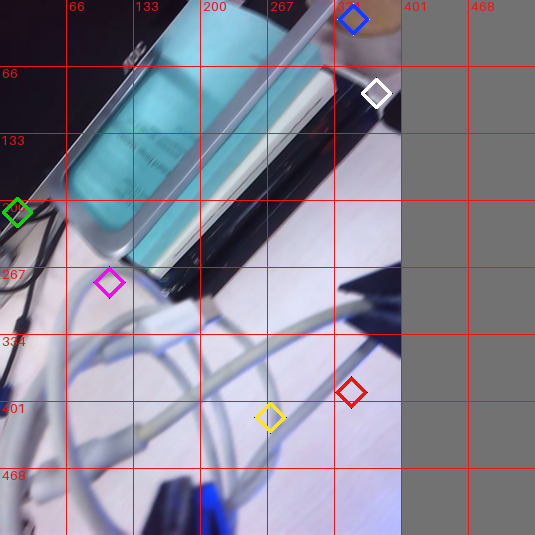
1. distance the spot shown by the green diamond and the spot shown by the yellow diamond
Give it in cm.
28.7
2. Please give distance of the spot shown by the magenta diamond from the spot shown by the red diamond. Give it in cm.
29.6
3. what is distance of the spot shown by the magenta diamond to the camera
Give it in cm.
47.5
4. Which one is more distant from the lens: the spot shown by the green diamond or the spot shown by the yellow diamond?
spot shown by the yellow diamond
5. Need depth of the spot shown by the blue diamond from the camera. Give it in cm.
34.7
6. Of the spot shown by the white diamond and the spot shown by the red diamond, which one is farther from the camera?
spot shown by the white diamond
